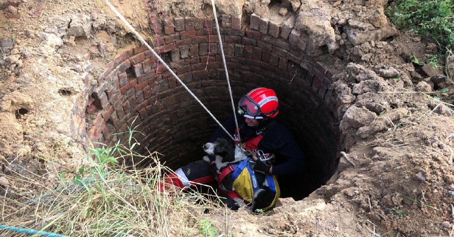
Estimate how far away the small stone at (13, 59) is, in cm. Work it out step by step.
Opposite edges: (5, 59), (20, 56)
Real span ≈ 12.1 cm
Span in pixels = √((20 − 5)² + (59 − 56)²) = 15 px
Focal length ≈ 300 px
Distance from the camera = focal length × real span ÷ span in pixels = 300 × 12.1 ÷ 15 = 242.0 cm
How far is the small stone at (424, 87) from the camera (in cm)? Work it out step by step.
Opposite edges: (415, 85), (432, 88)
Real span ≈ 13.3 cm
Span in pixels = √((432 − 415)² + (88 − 85)²) = 17 px
Distance from the camera = focal length × real span ÷ span in pixels = 300 × 13.3 ÷ 17 = 234.7 cm
